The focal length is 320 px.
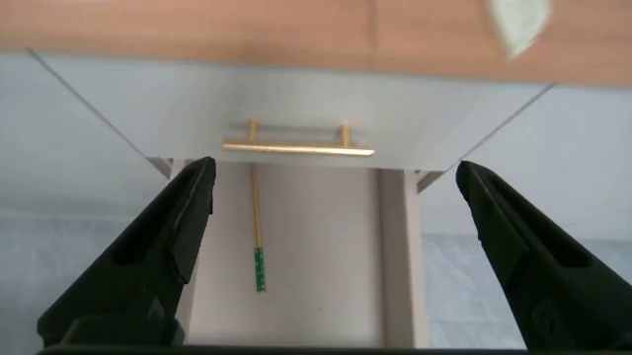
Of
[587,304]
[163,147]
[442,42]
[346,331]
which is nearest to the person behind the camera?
[587,304]

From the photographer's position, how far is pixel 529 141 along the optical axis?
356 mm

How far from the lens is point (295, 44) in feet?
0.71

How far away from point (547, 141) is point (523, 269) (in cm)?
34.1

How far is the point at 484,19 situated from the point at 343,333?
0.49 meters

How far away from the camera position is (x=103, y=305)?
65 mm

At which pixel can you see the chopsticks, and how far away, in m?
[256, 232], 0.581 m

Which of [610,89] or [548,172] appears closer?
[610,89]

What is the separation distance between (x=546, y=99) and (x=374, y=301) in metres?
0.41

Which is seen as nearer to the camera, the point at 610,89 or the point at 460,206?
the point at 610,89

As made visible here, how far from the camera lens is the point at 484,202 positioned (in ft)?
0.34

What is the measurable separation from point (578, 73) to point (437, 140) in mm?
140

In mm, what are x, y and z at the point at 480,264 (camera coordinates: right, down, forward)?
(490, 263, 953)

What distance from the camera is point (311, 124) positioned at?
1.063ft

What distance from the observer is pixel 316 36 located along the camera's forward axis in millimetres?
220

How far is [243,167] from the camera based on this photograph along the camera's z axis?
2.025 feet

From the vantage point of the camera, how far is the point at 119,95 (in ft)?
0.89

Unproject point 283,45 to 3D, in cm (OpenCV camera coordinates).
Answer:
(-2.1, -8.7, 21.5)
